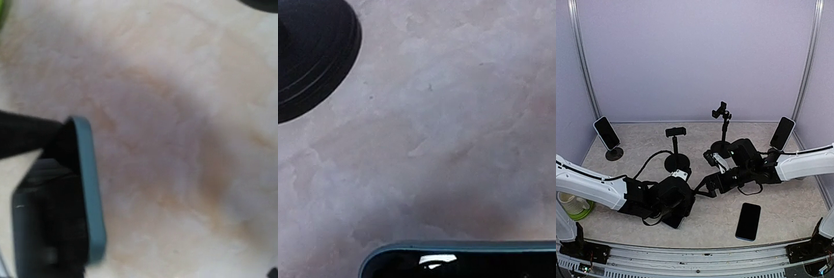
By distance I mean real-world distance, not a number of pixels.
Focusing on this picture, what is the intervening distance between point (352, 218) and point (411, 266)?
0.369ft

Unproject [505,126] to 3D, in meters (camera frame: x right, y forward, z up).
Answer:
(0.049, 0.198, 0.007)

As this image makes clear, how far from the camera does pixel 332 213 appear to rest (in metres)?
0.196

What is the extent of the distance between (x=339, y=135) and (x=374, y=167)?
0.032m

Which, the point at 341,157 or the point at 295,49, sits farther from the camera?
the point at 295,49

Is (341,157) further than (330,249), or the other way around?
(341,157)

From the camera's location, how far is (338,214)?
0.195 m

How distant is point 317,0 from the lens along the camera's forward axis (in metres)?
0.258

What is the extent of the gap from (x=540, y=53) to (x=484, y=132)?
0.216ft

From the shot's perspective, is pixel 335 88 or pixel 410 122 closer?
pixel 410 122

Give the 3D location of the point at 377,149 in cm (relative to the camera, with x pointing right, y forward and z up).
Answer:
(-2.2, 20.7, -0.6)

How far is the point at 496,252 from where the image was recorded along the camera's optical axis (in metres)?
0.083

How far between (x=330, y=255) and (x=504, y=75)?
0.143 m

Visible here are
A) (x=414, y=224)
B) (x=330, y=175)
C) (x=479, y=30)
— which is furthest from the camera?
(x=479, y=30)

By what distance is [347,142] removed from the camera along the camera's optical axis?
214mm

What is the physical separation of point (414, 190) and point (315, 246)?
63mm

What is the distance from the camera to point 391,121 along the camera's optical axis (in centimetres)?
21.4

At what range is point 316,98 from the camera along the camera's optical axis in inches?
8.98

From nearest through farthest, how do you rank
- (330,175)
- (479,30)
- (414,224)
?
1. (414,224)
2. (330,175)
3. (479,30)

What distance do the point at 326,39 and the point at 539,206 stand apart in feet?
0.558

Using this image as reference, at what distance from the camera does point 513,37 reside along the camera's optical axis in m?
0.224

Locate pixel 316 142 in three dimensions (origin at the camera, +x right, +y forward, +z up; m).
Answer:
(-0.061, 0.218, -0.002)

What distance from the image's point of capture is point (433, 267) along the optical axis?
8.5 cm
